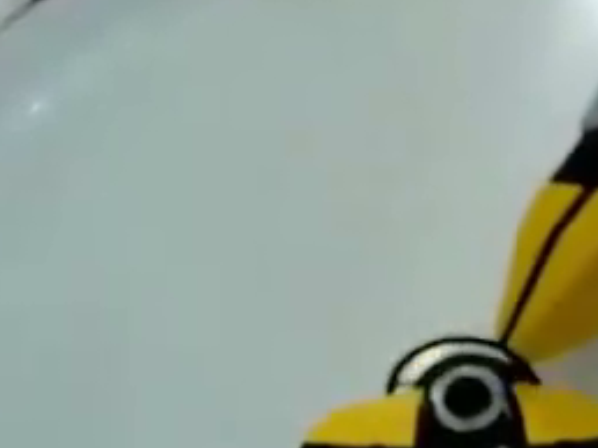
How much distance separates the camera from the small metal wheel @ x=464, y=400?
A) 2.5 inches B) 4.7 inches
B) 4.7 inches

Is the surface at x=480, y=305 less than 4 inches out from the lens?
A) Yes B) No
B) No

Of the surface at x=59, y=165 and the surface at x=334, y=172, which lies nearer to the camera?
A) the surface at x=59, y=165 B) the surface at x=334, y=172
B) the surface at x=334, y=172

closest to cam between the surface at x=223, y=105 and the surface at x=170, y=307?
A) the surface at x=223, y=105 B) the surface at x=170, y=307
B) the surface at x=170, y=307

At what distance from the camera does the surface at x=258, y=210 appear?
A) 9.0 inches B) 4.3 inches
A) 9.0 inches

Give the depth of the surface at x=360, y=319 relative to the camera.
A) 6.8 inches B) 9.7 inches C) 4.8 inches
A) 6.8 inches

